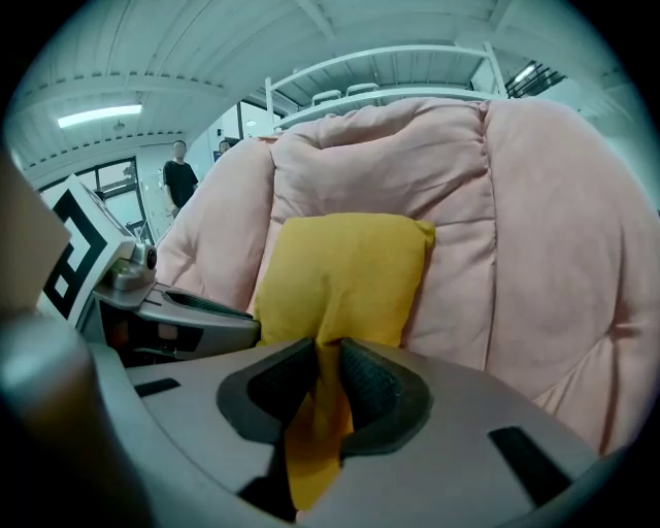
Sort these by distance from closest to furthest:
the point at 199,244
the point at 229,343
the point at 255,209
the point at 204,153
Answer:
1. the point at 229,343
2. the point at 199,244
3. the point at 255,209
4. the point at 204,153

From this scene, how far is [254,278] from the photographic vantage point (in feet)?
0.853

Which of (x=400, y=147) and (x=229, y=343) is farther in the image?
(x=400, y=147)

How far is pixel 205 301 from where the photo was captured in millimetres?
122

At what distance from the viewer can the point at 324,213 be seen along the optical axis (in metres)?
0.221

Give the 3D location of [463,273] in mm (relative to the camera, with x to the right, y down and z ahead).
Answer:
(139, 12, 132)

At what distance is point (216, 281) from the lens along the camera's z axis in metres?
0.222

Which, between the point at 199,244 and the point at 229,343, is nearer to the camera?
the point at 229,343

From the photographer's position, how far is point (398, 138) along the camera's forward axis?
0.505 ft

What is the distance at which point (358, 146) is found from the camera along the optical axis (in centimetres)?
17.8

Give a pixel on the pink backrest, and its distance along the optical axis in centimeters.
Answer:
(382, 166), 16.6 centimeters

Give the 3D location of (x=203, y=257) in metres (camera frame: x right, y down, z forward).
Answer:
(-0.205, -0.008, 0.218)

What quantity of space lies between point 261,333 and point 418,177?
234 mm

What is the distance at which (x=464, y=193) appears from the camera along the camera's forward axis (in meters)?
0.138

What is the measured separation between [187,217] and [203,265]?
0.094 metres

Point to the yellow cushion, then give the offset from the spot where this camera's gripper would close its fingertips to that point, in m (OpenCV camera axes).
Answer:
(339, 273), offset (0.016, -0.044, 0.018)

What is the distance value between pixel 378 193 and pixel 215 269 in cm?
26.8

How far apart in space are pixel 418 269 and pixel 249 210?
0.273 metres

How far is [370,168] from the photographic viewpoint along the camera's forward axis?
172mm
